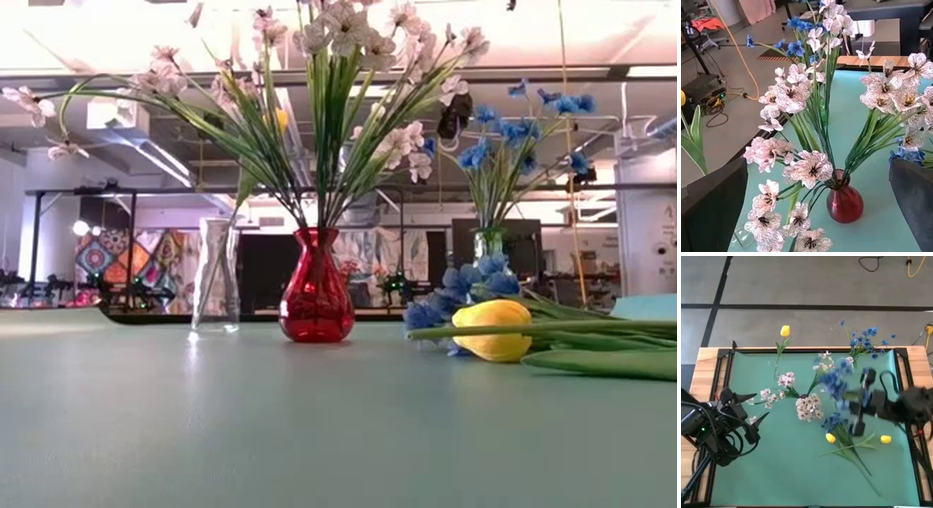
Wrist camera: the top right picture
Prompt: Gripper-to-red vase at x=843, y=203 alignment offset, please.
Response: right: 6.8 centimetres, then down: 20.6 centimetres

Prompt: What forward distance along the gripper's pointing direction separates the fingertips from the red vase at x=843, y=203?
Response: approx. 23.5 centimetres

